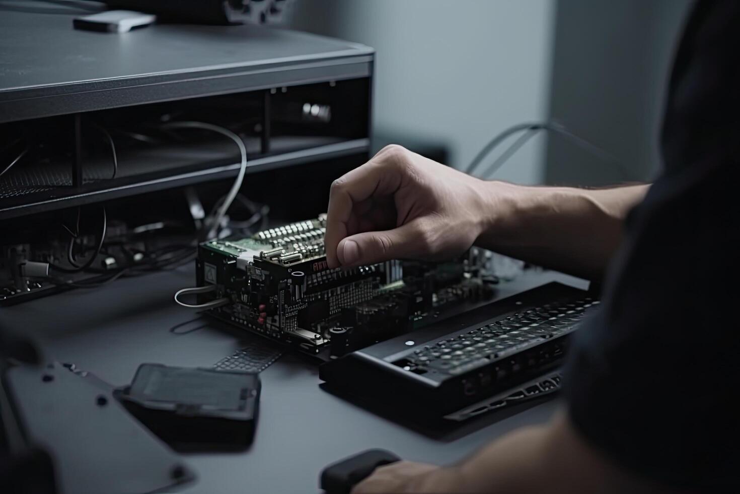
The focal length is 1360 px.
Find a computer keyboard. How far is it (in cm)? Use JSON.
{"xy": [467, 356], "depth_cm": 104.7}
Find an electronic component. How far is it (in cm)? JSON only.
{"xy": [327, 295], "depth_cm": 114.5}
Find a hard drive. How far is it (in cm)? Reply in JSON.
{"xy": [195, 405], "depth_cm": 98.7}
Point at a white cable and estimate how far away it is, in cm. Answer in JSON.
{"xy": [239, 176], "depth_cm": 131.3}
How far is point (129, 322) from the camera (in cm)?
116.8
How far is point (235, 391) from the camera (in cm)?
101.7
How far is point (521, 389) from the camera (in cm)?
105.5
